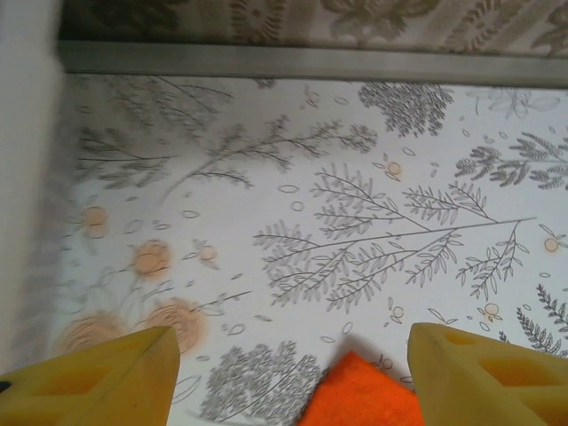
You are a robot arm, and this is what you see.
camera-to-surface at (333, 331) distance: 18.8 cm.
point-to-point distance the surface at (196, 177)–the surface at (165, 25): 9.6 cm.
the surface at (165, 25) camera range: 20.5 cm.
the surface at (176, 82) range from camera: 20.1 cm.
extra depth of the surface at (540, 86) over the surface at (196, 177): 3.4 cm.
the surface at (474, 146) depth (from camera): 21.3 cm.
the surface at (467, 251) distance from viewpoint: 20.2 cm.
